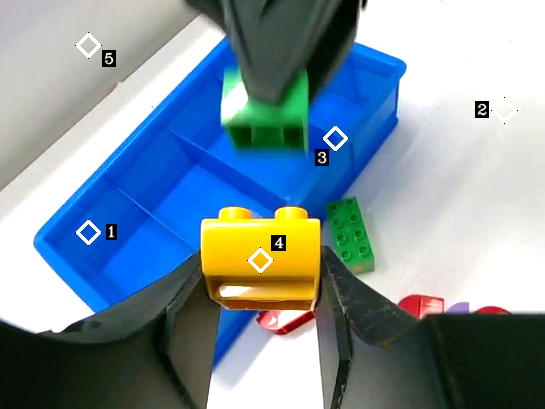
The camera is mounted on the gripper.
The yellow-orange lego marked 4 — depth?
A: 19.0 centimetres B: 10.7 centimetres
B
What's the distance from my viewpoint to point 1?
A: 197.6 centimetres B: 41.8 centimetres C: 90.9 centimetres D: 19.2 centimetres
B
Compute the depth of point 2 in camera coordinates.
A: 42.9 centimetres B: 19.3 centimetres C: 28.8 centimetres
A
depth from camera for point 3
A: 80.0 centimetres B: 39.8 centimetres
B
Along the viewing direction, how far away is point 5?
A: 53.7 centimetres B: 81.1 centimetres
A
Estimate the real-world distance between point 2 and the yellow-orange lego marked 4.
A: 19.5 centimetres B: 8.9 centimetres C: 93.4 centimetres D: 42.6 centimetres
D
